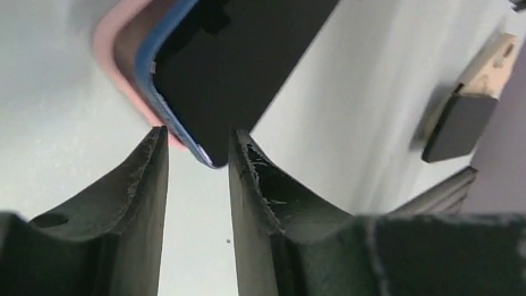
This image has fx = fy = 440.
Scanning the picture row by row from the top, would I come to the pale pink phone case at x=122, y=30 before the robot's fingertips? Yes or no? yes
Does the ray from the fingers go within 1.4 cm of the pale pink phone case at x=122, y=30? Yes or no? no
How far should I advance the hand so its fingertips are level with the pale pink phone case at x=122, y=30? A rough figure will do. about 3 cm
